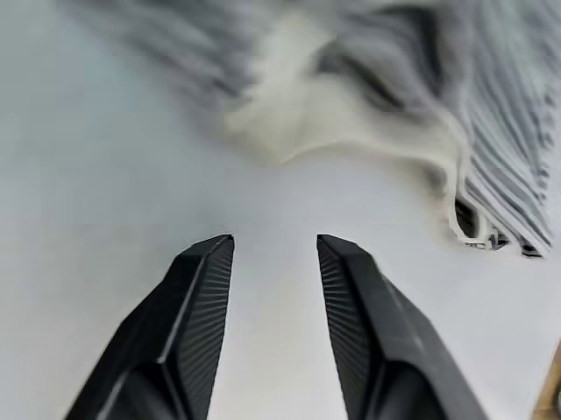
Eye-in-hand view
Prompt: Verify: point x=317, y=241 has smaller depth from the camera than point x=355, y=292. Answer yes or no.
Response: no

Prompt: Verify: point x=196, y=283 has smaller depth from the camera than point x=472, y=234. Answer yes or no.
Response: yes

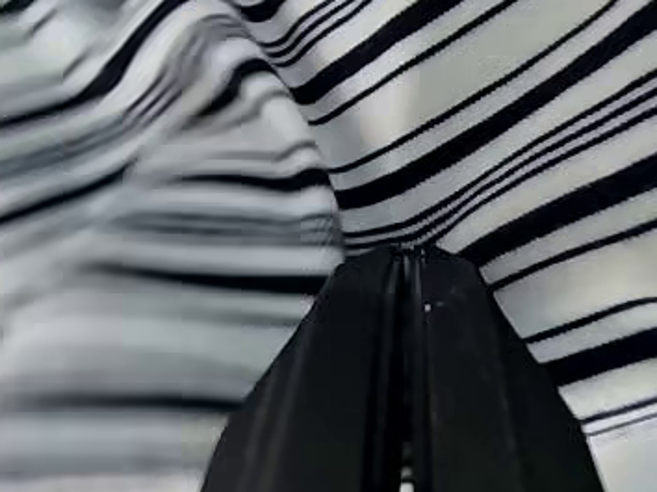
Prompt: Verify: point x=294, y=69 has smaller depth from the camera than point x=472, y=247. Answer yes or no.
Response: no

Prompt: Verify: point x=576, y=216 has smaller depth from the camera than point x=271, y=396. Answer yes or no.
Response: no

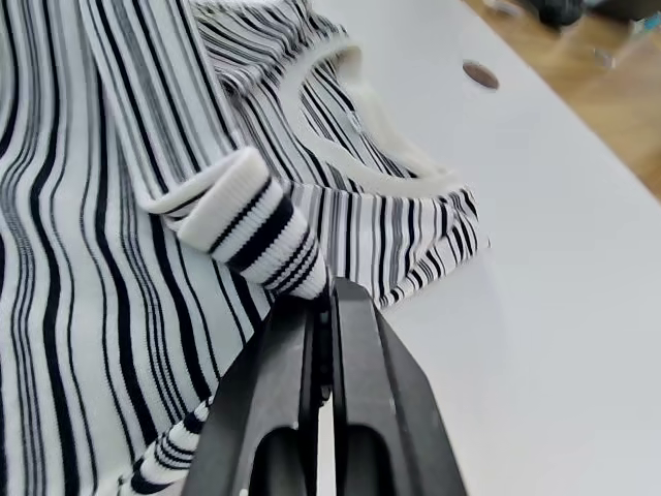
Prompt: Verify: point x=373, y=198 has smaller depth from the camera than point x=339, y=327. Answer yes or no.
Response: no

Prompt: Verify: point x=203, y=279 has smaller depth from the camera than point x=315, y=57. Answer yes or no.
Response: yes

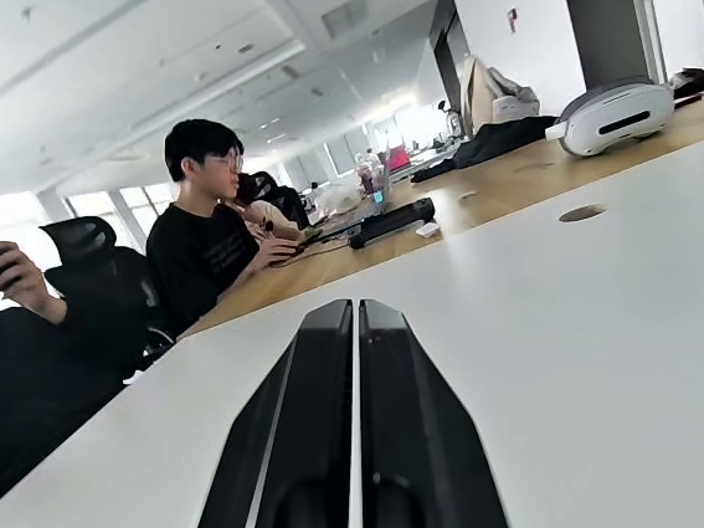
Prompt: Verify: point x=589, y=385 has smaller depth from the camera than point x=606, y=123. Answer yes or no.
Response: yes

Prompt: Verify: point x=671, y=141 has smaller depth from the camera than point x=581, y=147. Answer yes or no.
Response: yes

